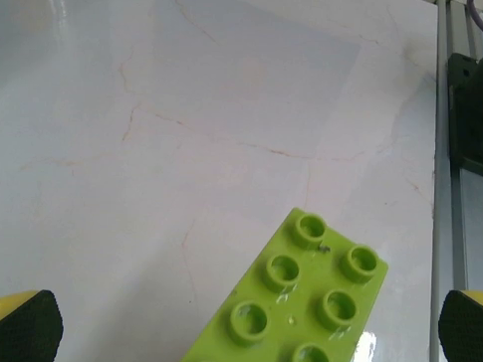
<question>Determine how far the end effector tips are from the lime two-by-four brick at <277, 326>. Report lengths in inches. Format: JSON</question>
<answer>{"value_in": 0.3}</answer>
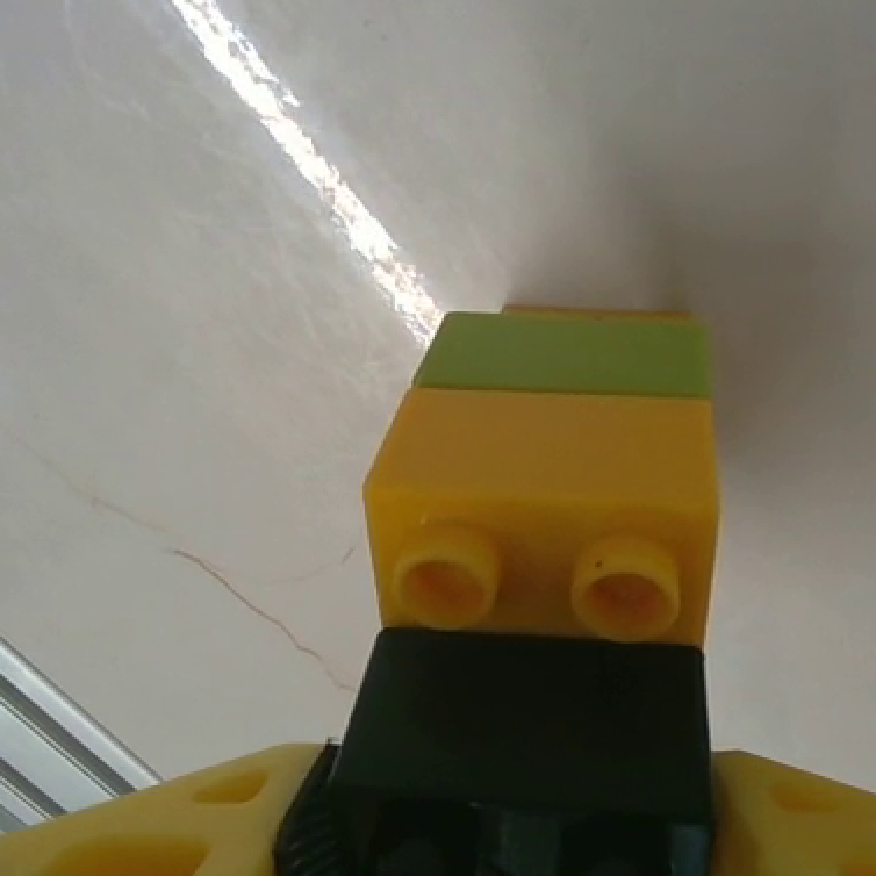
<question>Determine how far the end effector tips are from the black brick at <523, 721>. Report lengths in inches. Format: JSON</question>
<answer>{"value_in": 0.6}</answer>
